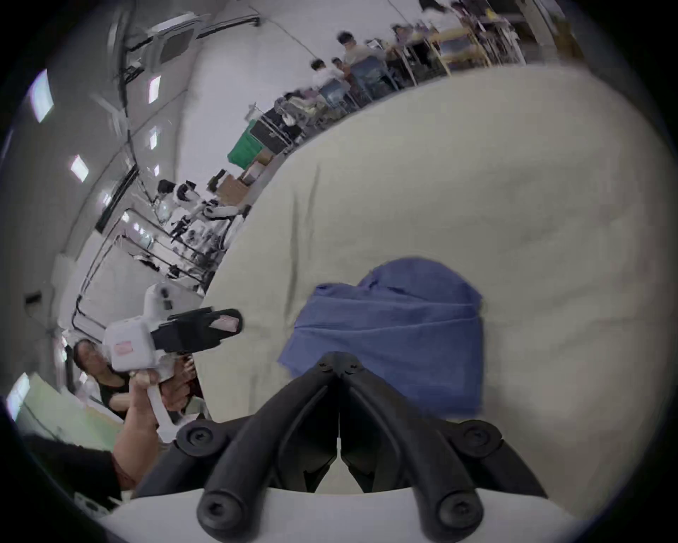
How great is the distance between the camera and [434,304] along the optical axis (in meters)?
0.200

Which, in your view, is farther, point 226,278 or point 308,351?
point 226,278

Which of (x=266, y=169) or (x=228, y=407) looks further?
(x=266, y=169)

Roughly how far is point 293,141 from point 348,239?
17.790ft

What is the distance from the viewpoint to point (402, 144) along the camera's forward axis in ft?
1.344

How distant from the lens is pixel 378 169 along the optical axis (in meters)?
0.416

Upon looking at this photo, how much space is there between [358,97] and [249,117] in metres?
5.374

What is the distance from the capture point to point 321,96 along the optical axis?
2742 millimetres

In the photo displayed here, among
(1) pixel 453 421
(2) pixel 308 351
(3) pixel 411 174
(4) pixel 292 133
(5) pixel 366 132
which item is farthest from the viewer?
(4) pixel 292 133

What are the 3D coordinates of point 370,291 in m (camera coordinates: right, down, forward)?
(0.042, 0.026, 0.267)

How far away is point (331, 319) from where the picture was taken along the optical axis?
0.280 meters

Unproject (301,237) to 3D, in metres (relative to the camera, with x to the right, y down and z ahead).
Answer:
(-0.093, -0.087, 0.486)

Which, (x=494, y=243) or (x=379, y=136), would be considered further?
(x=379, y=136)

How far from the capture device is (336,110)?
2.956m

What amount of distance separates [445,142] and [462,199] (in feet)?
0.600

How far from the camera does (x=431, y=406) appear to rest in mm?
154

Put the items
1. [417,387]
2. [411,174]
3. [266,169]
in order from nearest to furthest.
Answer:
[417,387], [411,174], [266,169]

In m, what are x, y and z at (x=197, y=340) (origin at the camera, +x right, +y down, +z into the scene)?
(-0.172, 0.083, 0.196)

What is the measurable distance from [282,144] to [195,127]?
5247 mm

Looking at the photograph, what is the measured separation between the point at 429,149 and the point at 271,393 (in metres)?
0.552

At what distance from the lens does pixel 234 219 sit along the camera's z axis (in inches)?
95.10

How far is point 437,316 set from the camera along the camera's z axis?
0.635ft

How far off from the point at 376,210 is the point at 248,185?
7.713 m
